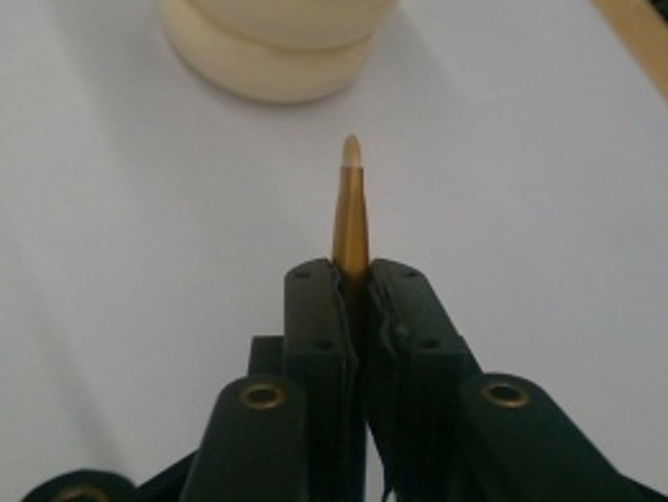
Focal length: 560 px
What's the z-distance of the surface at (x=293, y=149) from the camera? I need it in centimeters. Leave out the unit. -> 25.0
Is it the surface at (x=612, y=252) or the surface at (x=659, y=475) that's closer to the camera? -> surface at (x=659, y=475)
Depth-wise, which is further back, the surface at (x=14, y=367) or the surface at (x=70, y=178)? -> surface at (x=70, y=178)
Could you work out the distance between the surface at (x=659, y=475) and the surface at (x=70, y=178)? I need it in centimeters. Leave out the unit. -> 27.6
